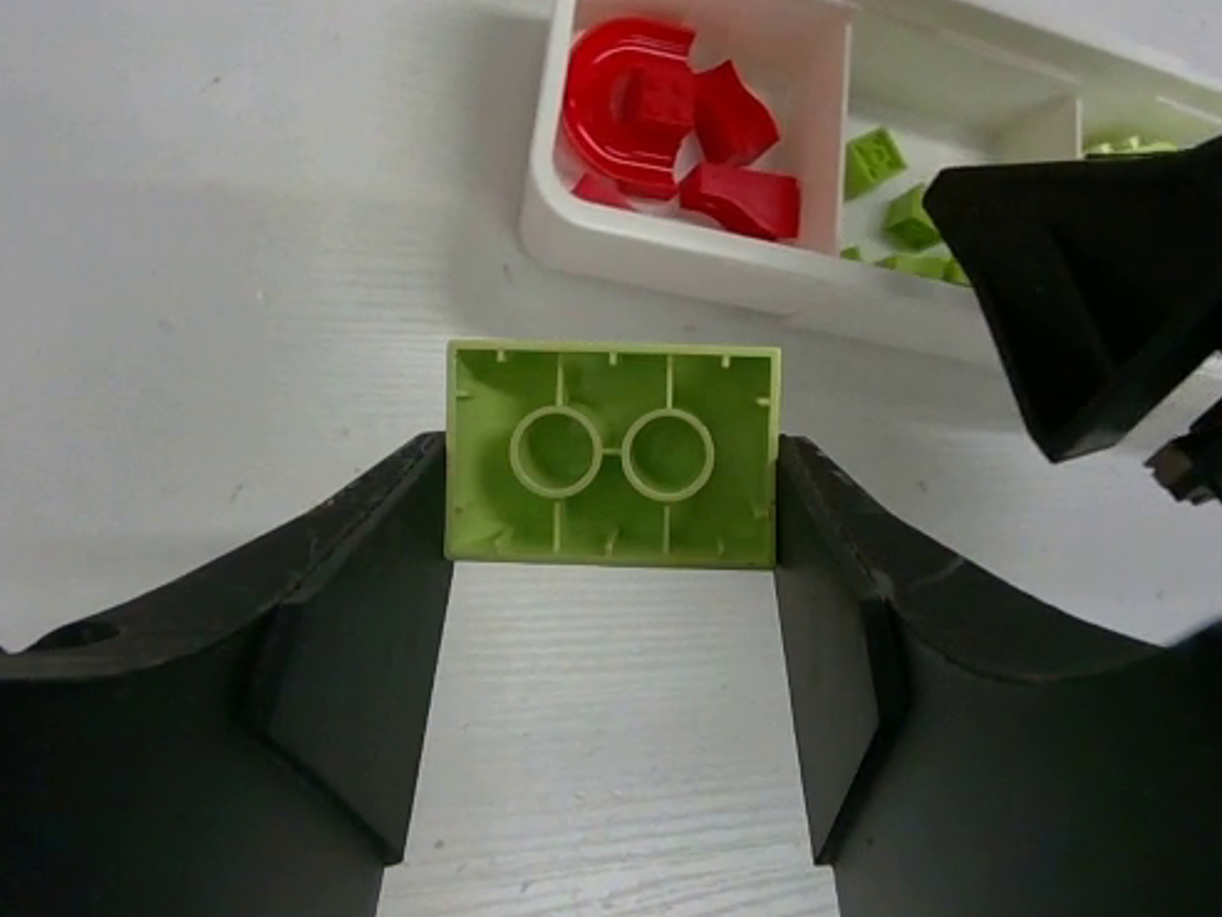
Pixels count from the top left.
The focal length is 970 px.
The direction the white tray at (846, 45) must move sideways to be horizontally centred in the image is left.
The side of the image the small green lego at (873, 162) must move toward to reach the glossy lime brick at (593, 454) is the left.
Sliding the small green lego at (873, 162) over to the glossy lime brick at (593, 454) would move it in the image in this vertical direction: down.
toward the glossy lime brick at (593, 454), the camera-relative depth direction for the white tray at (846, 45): closer
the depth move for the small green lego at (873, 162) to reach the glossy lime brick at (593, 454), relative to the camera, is closer
